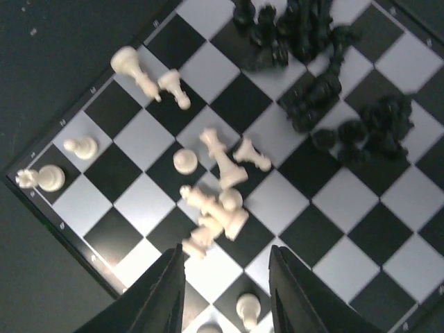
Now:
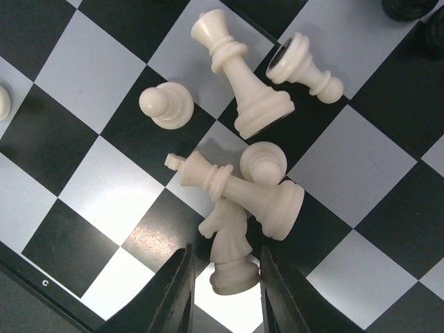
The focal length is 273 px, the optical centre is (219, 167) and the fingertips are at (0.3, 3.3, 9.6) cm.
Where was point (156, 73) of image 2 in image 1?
[179, 143]
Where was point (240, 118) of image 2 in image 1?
[220, 179]
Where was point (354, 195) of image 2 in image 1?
[277, 218]
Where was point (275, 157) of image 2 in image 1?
[235, 197]
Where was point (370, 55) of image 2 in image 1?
[285, 147]
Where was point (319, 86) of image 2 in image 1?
[259, 163]
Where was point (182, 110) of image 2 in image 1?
[191, 164]
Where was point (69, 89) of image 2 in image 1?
[131, 146]
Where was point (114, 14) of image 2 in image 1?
[161, 113]
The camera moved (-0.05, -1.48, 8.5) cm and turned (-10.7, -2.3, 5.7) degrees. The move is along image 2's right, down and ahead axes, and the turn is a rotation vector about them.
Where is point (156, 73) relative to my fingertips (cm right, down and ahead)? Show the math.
In image 1: (179, 143)
Lens distortion: small
With the camera's turn undone = (179, 143) rotated by (10.7, 2.3, -5.7) degrees = (184, 94)
Disparity in x = 184 - 156 = 28 px
Pixels from centre = 184 - 219 = -35 px
Depth = (focal length · move right - pixels from centre · move ahead) / disparity = (273 · (-0.05) - (-35) · 8.5) / 28 = (-13.65 - (-297.5)) / 28 = 283.85 / 28 = 10.1 cm
Right of the camera = (x - centre x) · depth / focal length = (156 - 219) · 10.1 / 273 = -2.3 cm
Down from the camera = (y - centre y) · depth / focal length = (73 - 167) · 10.1 / 273 = -3.5 cm
Offset = (right, down, depth) - fingertips = (-2.3, -3.5, 10.1) - (0.3, 3.3, 9.6) = (-2.6, -6.8, 0.5) cm
Between the fingers? no
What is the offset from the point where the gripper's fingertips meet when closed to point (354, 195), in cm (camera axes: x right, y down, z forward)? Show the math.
In image 1: (277, 218)
Lens distortion: small
With the camera's turn undone = (277, 218) rotated by (10.7, 2.3, -5.7) degrees = (290, 160)
Disparity in x = 290 - 354 = -64 px
Pixels from centre = 290 - 219 = 71 px
Depth = (focal length · move right - pixels from centre · move ahead) / disparity = (273 · (-0.05) - 71 · 8.5) / (-64) = (-13.65 - 603.5) / (-64) = -617.15 / (-64) = 9.6 cm
Right of the camera = (x - centre x) · depth / focal length = (354 - 219) · 9.6 / 273 = 4.7 cm
Down from the camera = (y - centre y) · depth / focal length = (195 - 167) · 9.6 / 273 = 1.0 cm
Offset = (right, down, depth) - fingertips = (4.7, 1.0, 9.6) - (0.3, 3.3, 9.6) = (4.4, -2.3, 0.0) cm
Between the fingers? no
